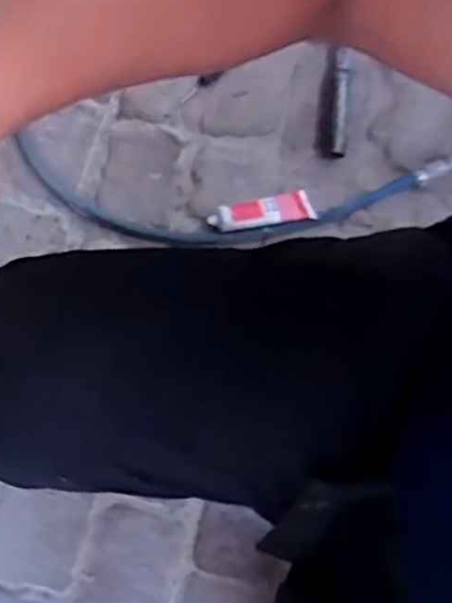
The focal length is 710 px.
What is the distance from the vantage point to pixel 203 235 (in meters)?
0.971

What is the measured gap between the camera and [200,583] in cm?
88.7

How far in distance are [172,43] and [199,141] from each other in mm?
658

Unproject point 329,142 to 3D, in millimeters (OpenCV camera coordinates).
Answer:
(140, -220, 1010)

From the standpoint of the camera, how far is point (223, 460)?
484 mm

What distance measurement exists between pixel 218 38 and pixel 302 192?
65.1cm

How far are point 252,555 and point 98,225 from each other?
1.551 feet

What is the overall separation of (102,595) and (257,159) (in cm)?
60.6

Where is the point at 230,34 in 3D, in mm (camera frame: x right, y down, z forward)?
(1, -133, 358)

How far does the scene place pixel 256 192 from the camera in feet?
3.266

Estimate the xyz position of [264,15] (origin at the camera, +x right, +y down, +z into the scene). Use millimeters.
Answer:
(18, -141, 355)

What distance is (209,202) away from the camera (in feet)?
3.230

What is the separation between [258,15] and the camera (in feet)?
1.162

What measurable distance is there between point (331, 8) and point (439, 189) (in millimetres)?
701

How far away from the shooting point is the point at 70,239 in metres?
0.964

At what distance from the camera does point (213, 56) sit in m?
0.367

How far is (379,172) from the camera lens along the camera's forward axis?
102.6cm
